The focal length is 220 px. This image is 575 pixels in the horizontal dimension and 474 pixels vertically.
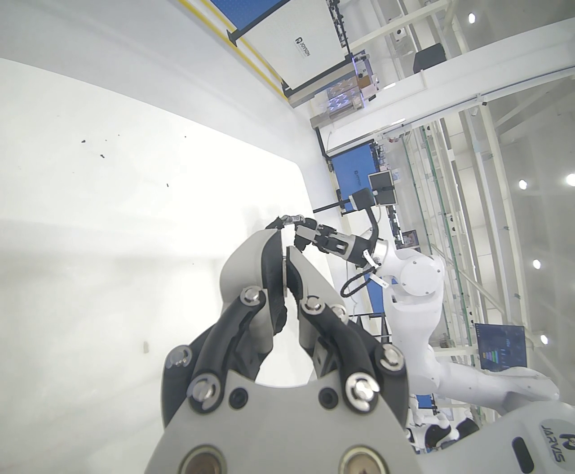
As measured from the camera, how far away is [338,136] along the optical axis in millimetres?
4377

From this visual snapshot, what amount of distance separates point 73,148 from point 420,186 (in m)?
6.395

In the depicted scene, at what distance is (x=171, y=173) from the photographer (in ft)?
0.976

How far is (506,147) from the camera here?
3.978m

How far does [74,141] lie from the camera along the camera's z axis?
0.648ft

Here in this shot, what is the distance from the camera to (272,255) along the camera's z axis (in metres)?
0.119

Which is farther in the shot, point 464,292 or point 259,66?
point 464,292

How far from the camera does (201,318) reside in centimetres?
27.1

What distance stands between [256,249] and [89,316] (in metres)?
0.178

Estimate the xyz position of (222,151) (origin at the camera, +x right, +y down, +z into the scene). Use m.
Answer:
(-0.123, -0.190, 0.417)

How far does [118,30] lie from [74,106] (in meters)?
1.623

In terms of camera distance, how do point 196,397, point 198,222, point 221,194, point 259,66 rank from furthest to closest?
1. point 259,66
2. point 221,194
3. point 198,222
4. point 196,397

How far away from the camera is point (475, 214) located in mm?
4907

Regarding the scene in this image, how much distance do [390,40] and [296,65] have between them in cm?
292.7

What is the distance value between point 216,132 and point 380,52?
5.786m

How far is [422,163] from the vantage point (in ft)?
16.904

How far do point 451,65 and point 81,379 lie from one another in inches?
215.25

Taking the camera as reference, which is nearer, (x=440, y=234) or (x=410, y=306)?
(x=410, y=306)

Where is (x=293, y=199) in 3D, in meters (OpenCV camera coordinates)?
(0.029, -0.157, 0.703)

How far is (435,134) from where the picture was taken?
4854mm

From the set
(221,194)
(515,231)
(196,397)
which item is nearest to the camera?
(196,397)

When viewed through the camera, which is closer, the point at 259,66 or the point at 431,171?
the point at 259,66

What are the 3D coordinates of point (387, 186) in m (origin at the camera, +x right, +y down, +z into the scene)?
(1.210, -0.720, 2.515)
